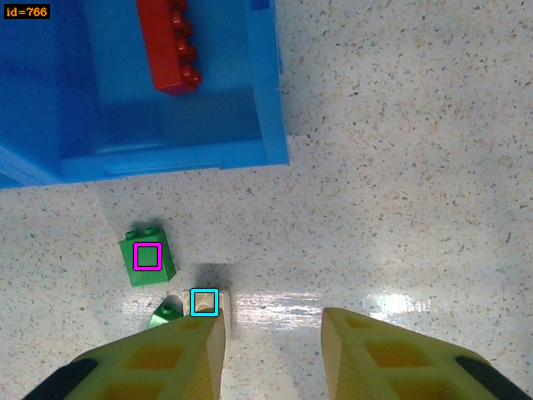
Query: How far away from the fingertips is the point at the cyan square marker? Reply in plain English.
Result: 162mm.
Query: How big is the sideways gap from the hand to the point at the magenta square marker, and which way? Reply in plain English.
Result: Just about 93mm left.
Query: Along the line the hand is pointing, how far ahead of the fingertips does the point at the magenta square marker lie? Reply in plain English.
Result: 135mm forward.
